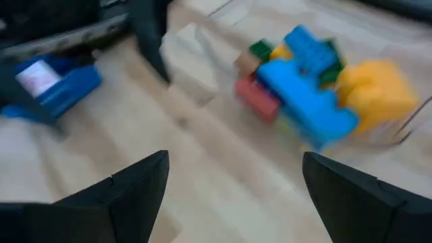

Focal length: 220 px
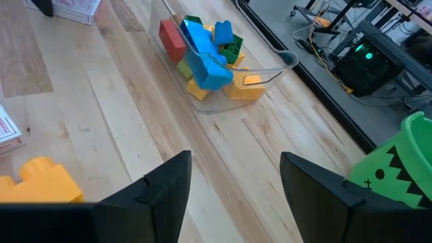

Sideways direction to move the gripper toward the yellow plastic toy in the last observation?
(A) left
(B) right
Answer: A
